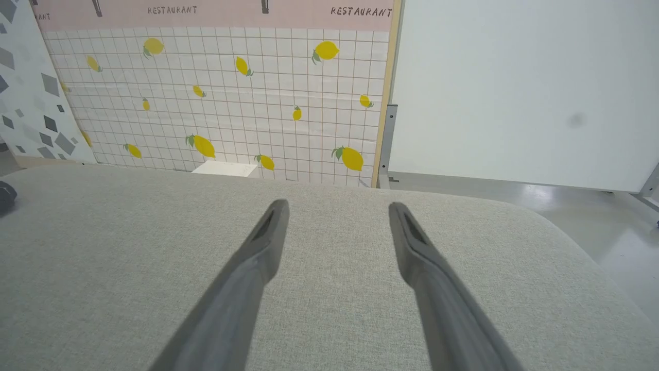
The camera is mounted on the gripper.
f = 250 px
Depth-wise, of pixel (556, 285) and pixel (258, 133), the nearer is pixel (556, 285).
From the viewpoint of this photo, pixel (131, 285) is twenty-five centimetres away.
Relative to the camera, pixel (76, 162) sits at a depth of one hundred twelve centimetres.
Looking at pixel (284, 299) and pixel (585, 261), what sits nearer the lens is pixel (284, 299).
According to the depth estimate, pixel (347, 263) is twenty-nine centimetres from the camera.
